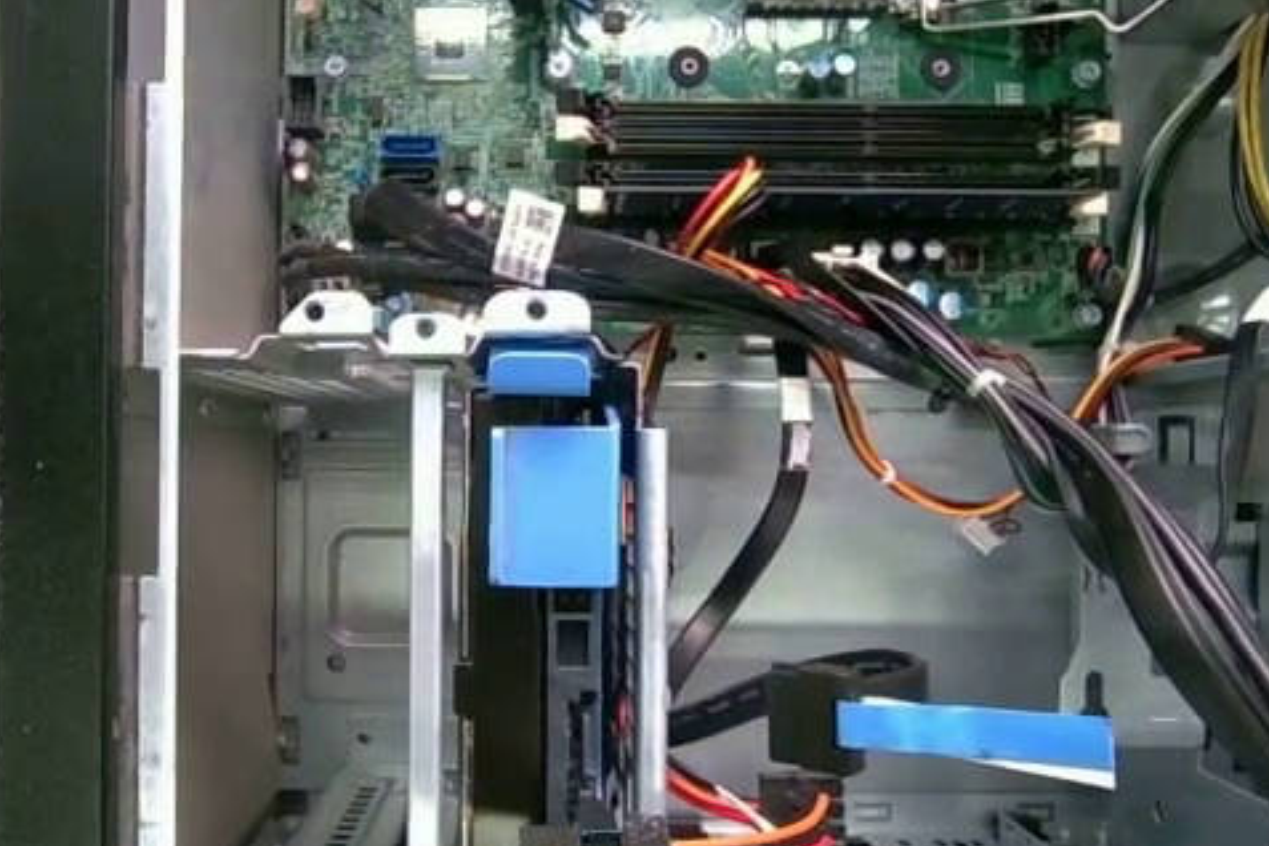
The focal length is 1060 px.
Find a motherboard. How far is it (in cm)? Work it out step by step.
Position in the image: (570, 1)
Opposite edges: (288, 70), (1105, 70)
Size in the image = 1105 − 288 = 817 px
Physical size ≈ 24.2 cm
Distance from the camera = focal length × physical size / size in the image = 1060 × 24.2 / 817 = 31.4 cm
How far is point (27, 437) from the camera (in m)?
0.156
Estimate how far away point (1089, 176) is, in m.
0.295
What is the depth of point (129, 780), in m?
0.160
